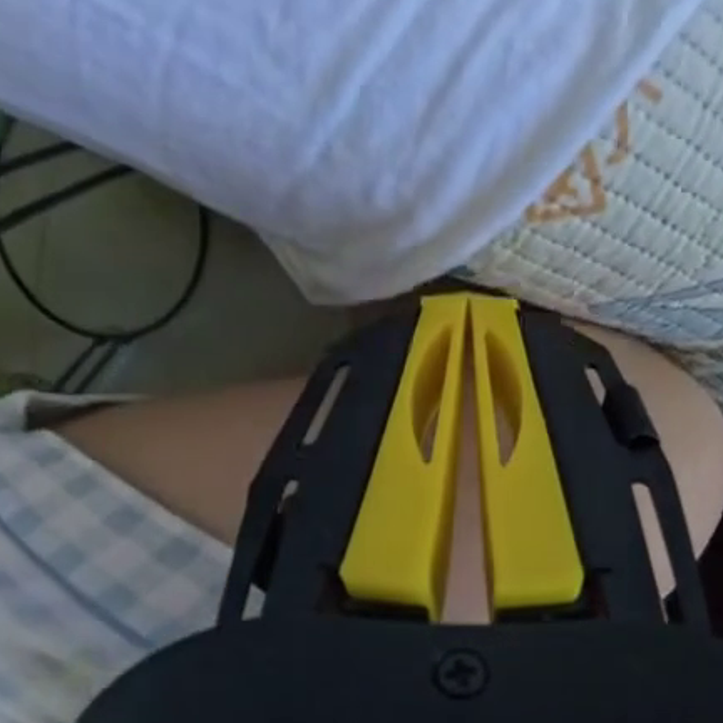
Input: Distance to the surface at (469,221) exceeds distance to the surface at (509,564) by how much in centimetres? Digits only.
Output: 7.6
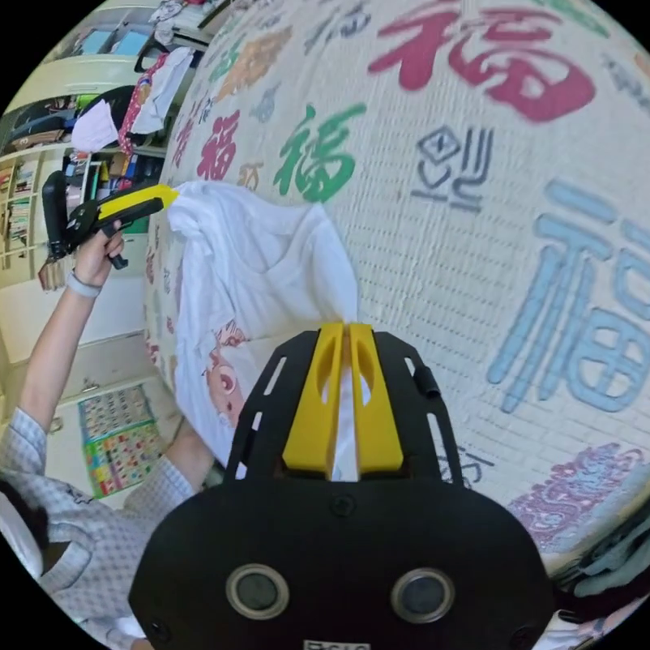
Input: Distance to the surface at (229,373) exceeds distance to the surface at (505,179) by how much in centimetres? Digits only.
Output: 24.6
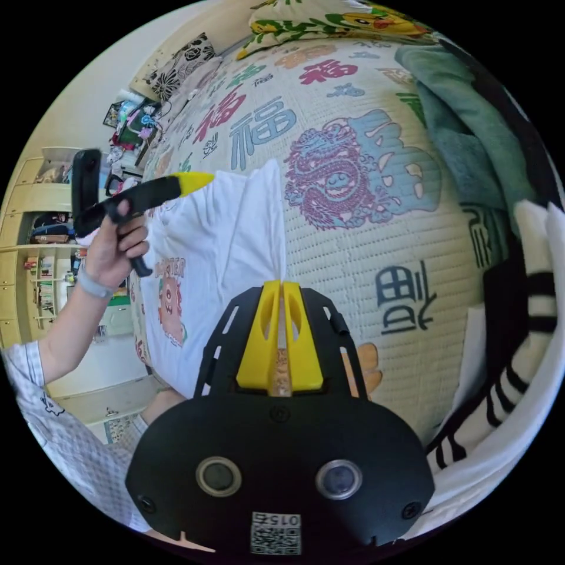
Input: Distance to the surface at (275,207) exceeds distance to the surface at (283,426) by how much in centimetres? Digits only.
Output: 16.1
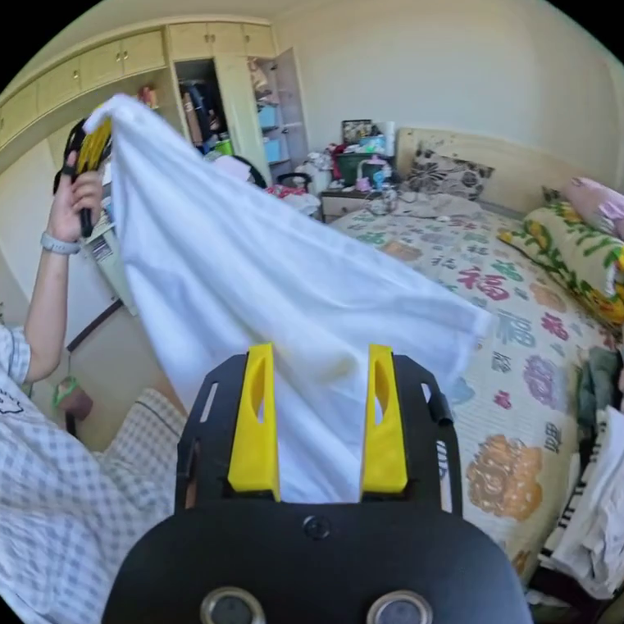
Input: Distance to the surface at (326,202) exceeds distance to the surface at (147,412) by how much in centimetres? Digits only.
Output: 169.3
